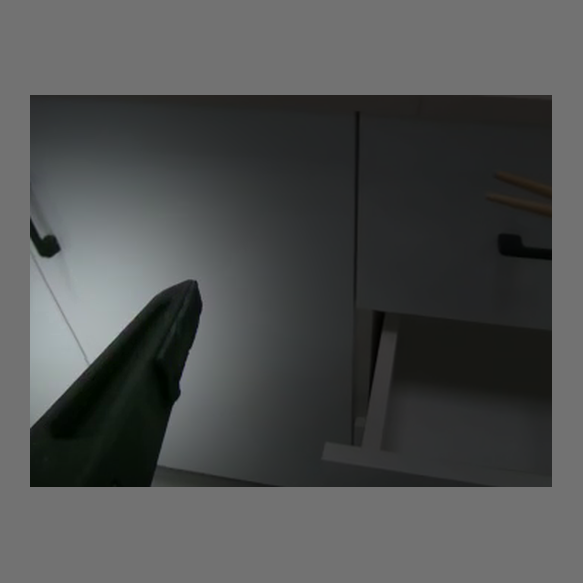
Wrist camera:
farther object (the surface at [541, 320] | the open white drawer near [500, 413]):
the open white drawer near [500, 413]
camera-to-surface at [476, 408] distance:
24 inches
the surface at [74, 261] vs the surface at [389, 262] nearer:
the surface at [389, 262]
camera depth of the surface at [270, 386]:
25 inches
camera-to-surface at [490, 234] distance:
17 inches
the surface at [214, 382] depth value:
26 inches
